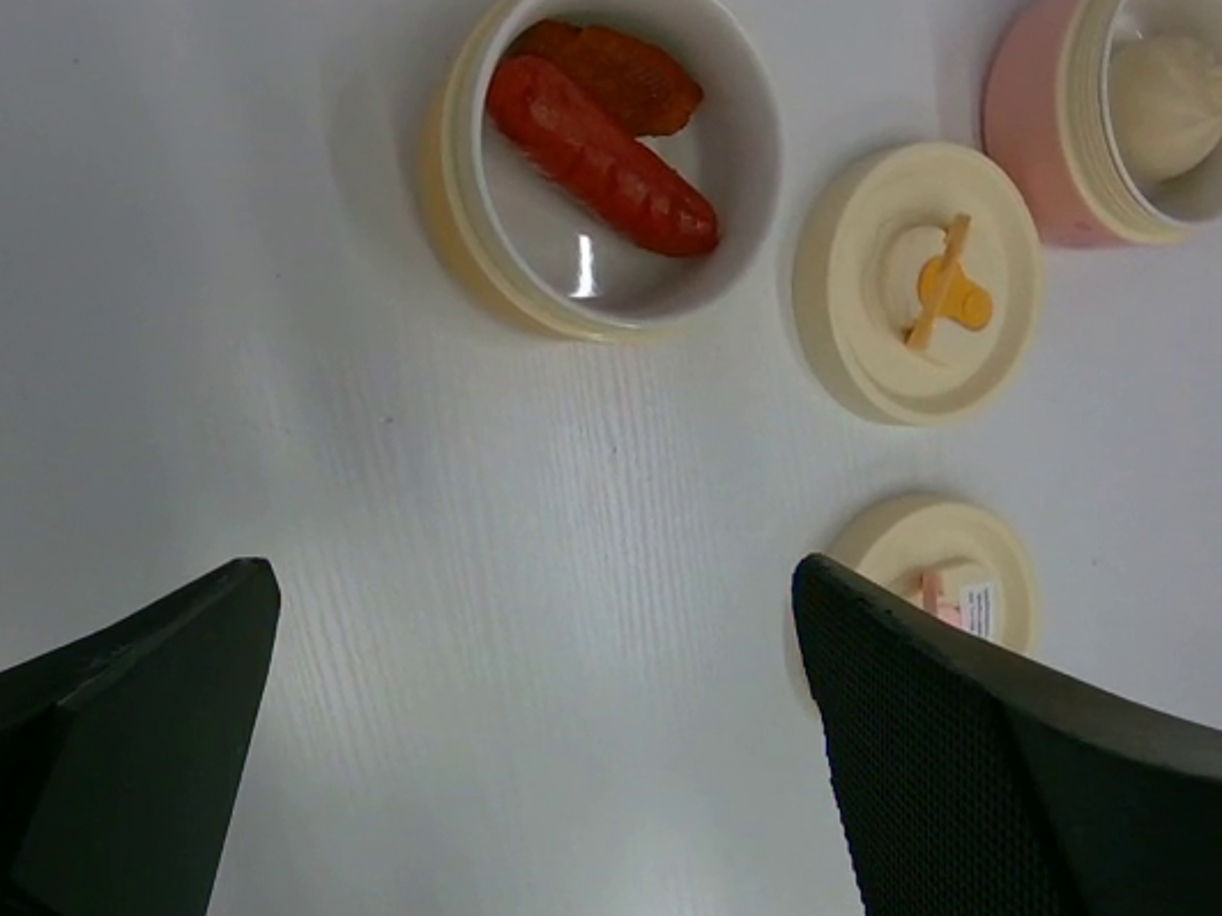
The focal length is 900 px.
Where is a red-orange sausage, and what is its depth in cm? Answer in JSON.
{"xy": [541, 111], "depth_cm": 26.2}
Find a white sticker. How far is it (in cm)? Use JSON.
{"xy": [976, 599], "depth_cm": 38.9}
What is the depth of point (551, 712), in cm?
34.0
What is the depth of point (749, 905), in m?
0.383
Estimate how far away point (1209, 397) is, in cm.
45.9
